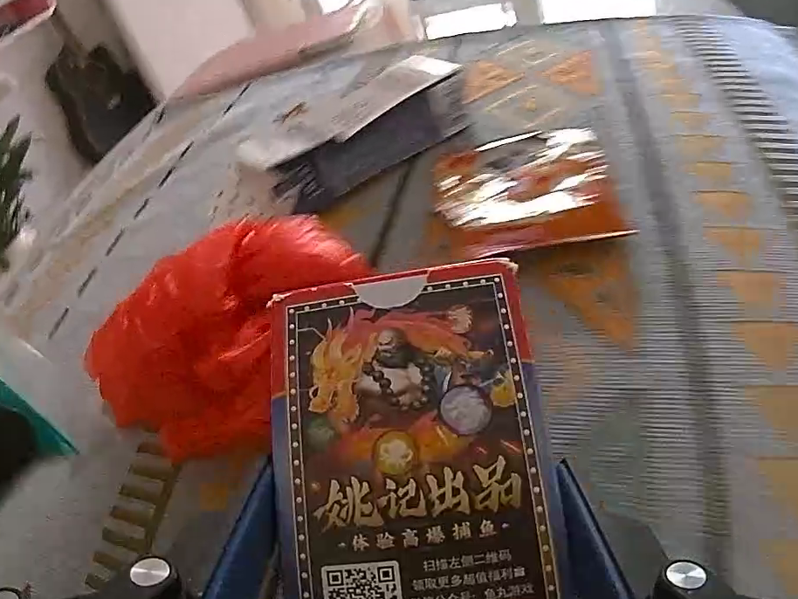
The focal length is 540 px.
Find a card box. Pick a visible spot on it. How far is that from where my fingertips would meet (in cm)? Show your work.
Where the fingertips would meet: at (426, 486), depth ~ 12.9 cm
Card box: at (414, 469), depth ~ 10.3 cm
Forward = object depth - fingertip depth = 10.3 - 12.9 = -2.6 cm
Right of the fingertips ~ -0.3 cm
Down from the fingertips ~ -1.1 cm
Total distance = sqrt(forward**2 + right**2 + down**2) = sqrt((-2.6)**2 + (-0.3)**2 + (-1.1)**2) = 2.8 cm
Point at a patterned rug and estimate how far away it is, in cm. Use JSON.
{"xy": [728, 400], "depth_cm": 15.2}
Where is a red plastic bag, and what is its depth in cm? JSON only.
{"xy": [215, 329], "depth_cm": 17.7}
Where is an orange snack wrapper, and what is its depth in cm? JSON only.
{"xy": [529, 189], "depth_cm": 23.2}
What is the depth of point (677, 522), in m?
0.133
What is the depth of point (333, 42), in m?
0.514
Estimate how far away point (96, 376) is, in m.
0.199
